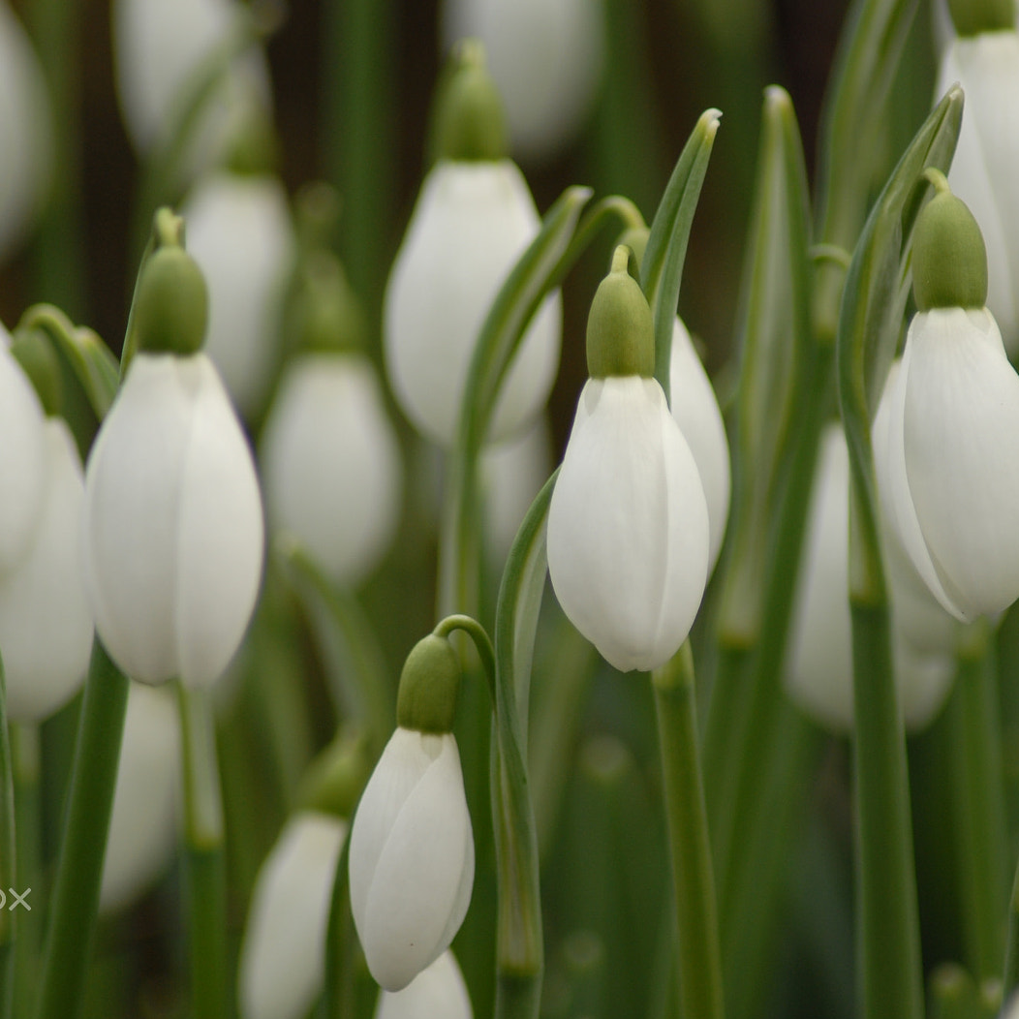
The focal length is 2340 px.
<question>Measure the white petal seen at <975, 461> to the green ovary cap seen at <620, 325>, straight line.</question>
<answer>2.3 cm</answer>
